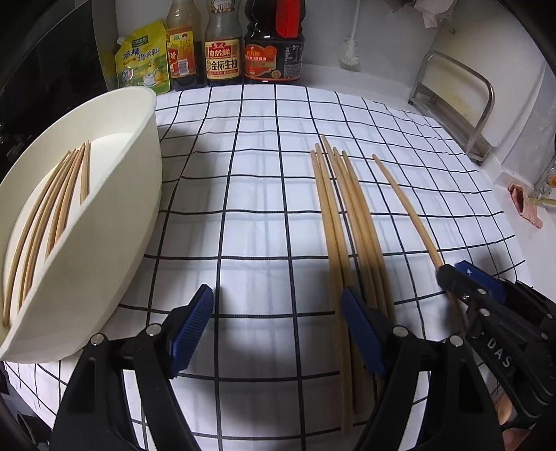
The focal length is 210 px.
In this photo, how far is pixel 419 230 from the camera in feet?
0.530

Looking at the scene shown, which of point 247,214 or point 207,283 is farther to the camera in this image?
point 247,214

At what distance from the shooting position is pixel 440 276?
0.131 metres

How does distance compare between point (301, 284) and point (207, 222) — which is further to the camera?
point (207, 222)

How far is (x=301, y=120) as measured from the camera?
0.786 ft

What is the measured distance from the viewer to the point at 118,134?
0.180 m

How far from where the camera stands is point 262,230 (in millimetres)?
151

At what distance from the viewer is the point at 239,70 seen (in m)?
0.286

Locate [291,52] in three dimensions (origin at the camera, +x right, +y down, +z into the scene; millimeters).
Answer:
(20, -276, 237)

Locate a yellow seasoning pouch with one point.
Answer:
(142, 58)

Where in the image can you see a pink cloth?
(524, 205)

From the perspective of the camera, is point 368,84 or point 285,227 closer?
point 285,227

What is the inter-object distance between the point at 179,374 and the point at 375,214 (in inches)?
7.26

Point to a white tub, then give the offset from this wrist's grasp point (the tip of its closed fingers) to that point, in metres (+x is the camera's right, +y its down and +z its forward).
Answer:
(104, 208), offset (-0.074, -0.045, -0.062)

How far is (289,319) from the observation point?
0.389ft

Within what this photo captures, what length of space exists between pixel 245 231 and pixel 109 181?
9.7 centimetres

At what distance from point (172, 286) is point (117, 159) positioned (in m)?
0.086

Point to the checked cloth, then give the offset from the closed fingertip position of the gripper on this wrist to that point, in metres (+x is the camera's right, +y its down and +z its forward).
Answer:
(243, 208), offset (-0.026, -0.053, 0.030)

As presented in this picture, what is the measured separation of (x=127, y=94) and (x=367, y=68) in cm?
44.3

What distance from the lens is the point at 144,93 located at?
4.89 inches

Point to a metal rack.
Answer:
[462, 103]

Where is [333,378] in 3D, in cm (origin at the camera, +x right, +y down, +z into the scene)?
(3.2, 8.4, 9.9)
